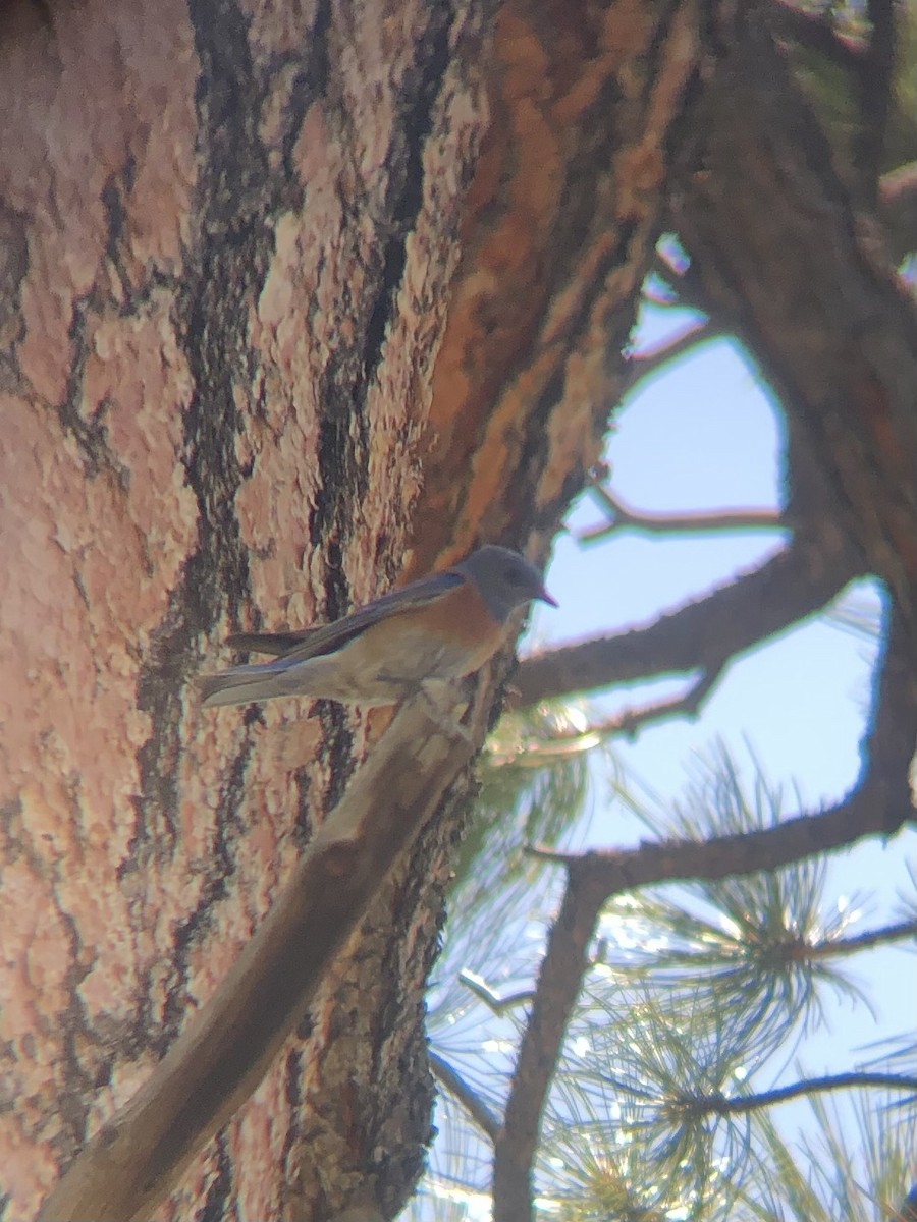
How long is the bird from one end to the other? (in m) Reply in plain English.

I'd say 0.165m.

